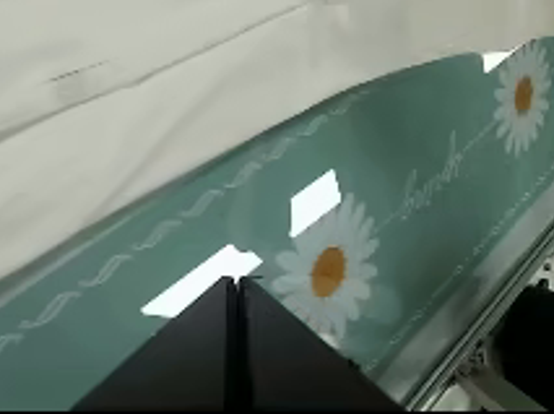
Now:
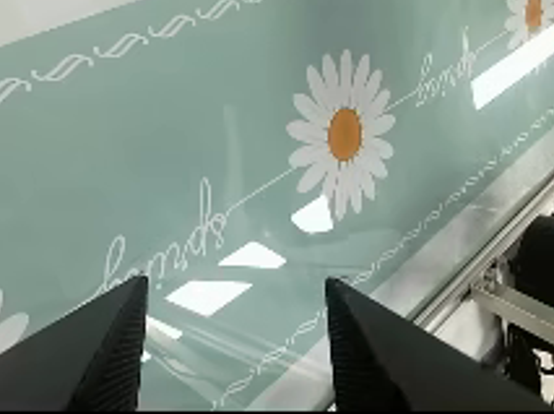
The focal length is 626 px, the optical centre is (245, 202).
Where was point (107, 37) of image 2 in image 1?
[94, 267]
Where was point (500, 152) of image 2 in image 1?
[488, 234]
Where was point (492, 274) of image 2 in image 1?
[478, 355]
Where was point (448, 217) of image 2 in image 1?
[434, 311]
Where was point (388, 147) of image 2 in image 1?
[372, 268]
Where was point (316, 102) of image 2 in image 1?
[299, 254]
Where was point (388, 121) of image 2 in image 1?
[373, 244]
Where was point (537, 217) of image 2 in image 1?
[525, 287]
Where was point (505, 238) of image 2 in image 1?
[491, 315]
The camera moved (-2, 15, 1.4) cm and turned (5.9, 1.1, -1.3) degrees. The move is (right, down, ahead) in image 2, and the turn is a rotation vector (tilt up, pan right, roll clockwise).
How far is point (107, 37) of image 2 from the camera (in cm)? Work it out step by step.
Same point in image 1: (94, 267)
Lens distortion: small
With the camera's turn undone = (94, 267) rotated by (-5.9, -1.1, 1.3) degrees = (76, 330)
Parallax in y = 330 - 37 = 293 px
Pixels from centre = 330 - 202 = 128 px
Depth = (focal length × move down - pixels from centre × move ahead) / parallax = (626 × 15 - 128 × 1.4) / 293 = (9390 - 179.2) / 293 = 9210.8 / 293 = 31.4 cm
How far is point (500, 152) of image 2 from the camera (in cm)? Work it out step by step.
Same point in image 1: (488, 234)
Lens distortion: small
With the camera's turn undone = (488, 234) rotated by (-5.9, -1.1, 1.3) degrees = (475, 304)
Parallax in y = 304 - 152 = 152 px
Pixels from centre = 304 - 202 = 102 px
Depth = (focal length × move down - pixels from centre × move ahead) / parallax = (626 × 15 - 102 × 1.4) / 152 = (9390 - 142.8) / 152 = 9247.2 / 152 = 60.8 cm
